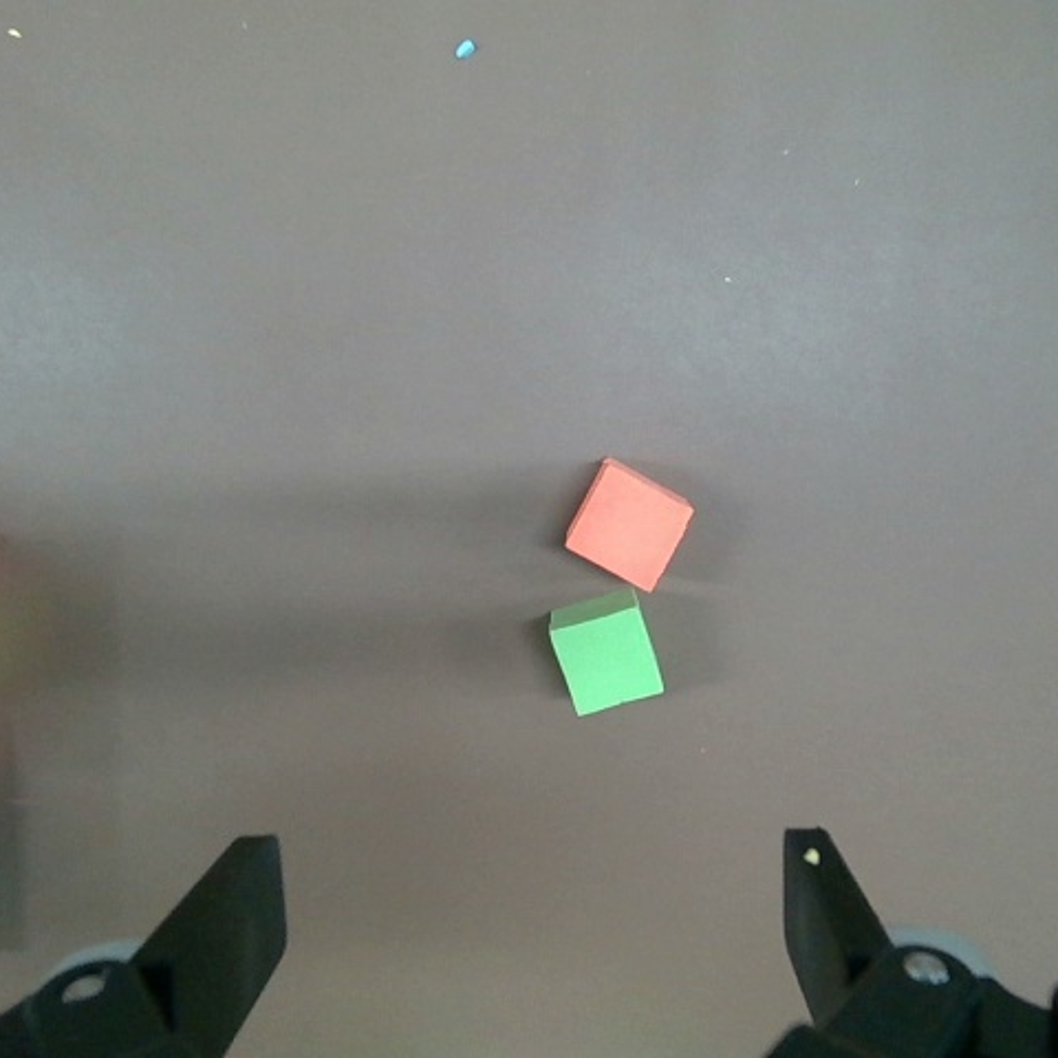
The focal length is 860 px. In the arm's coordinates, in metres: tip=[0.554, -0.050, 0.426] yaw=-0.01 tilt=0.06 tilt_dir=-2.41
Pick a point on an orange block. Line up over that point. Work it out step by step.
Orange block: at (627, 527)
Going straight down, the gripper lands at: (593, 536)
Error right in the picture ≈ 0.021 m
Error up in the picture ≈ 0.005 m
Picture right, in the arm's axes = (cos(yaw), sin(yaw)) = (cos(-0.01), sin(-0.01)) = (1.000, -0.010)
Picture up, in the arm's axes = (-sin(yaw), cos(yaw)) = (0.010, 1.000)
Move = error right * picture right + error up * picture up = 0.021 * (1.000, -0.010) + 0.005 * (0.010, 1.000) = (0.021, 0.005) m
New position = tip + move = (0.554, -0.050) + (0.021, 0.005) = (0.575, -0.045) m
Distance to move = sqrt(0.021^2 + 0.005^2) = 0.022 m
Lined up before the move (within 0.02 m)? 0.022 >= 0.02, so no
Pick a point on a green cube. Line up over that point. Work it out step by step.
Green cube: at (602, 649)
Going straight down, the gripper lands at: (593, 536)
Error right in the picture ≈ 0.005 m
Error up in the picture ≈ -0.073 m
Picture right, in the arm's axes = (cos(yaw), sin(yaw)) = (cos(-0.01), sin(-0.01)) = (1.000, -0.010)
Picture up, in the arm's axes = (-sin(yaw), cos(yaw)) = (0.010, 1.000)
Move = error right * picture right + error up * picture up = 0.005 * (1.000, -0.010) + (-0.073) * (0.010, 1.000) = (0.004, -0.073) m
New position = tip + move = (0.554, -0.050) + (0.004, -0.073) = (0.558, -0.123) m
Distance to move = sqrt(0.004^2 + (-0.073)^2) = 0.073 m
Lined up before the move (within 0.02 m)? 0.073 >= 0.02, so no
